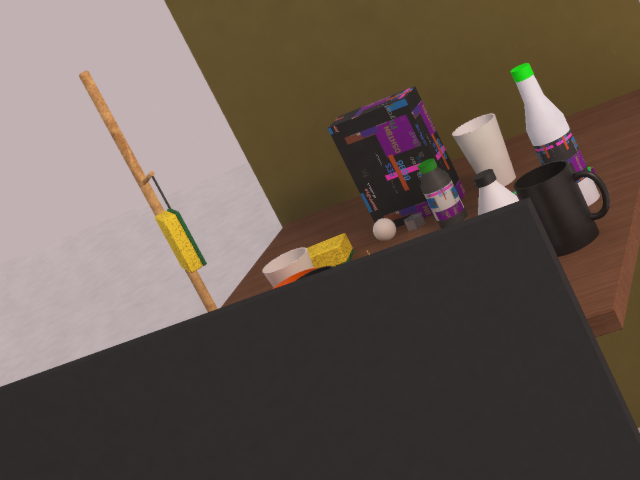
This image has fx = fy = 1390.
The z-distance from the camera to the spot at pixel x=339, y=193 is 9.2 feet.
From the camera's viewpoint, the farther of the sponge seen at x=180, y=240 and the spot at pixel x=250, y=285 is the spot at pixel x=250, y=285.
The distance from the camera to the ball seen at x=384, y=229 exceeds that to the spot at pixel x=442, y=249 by 2.8 feet.
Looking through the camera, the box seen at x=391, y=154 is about 7.9 feet away.
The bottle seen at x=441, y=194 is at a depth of 7.5 feet.
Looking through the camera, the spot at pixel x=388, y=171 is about 7.9 feet away.
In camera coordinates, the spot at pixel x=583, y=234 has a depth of 6.4 feet.
